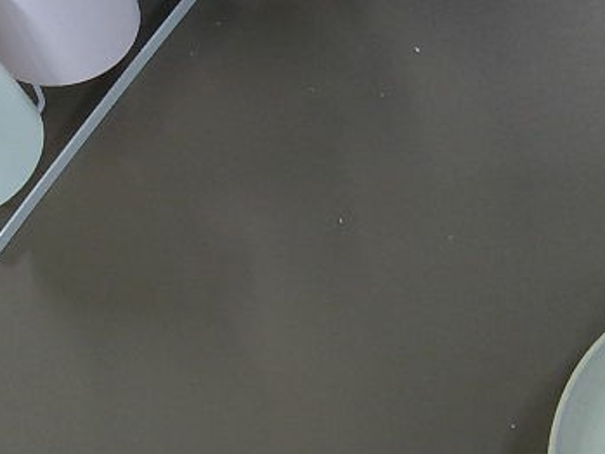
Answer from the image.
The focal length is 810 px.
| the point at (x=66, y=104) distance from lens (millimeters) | 445 |
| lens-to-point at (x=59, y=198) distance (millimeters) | 433 |
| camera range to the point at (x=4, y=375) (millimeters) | 406 |
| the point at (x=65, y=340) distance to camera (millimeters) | 413 |
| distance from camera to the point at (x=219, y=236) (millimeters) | 433 |
